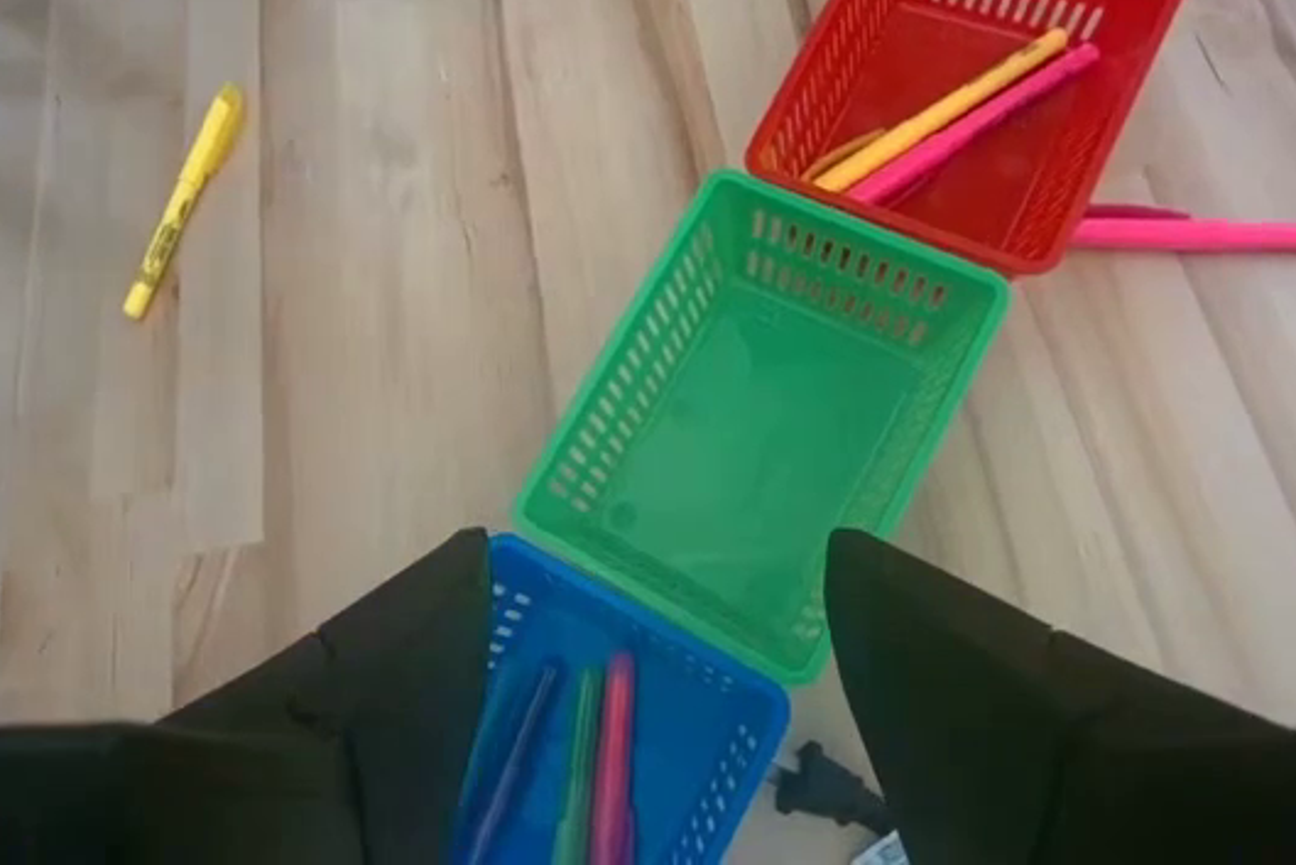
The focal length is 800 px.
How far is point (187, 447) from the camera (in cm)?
37.7
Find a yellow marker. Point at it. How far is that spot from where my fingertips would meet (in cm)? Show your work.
Where the fingertips would meet: pixel (664, 564), depth ≈ 10.9 cm
Yellow marker: pixel (184, 199), depth ≈ 41.0 cm
Ahead = object depth - fingertip depth = 41.0 - 10.9 = 30.1 cm
Right of the fingertips ≈ -22.0 cm
Down from the fingertips ≈ -13.8 cm
Total distance = √(ahead² + right² + down²) = √(30.1² + (-22.0)² + (-13.8)²) = 39.8 cm
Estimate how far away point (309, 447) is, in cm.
36.4
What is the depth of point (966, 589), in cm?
8.4
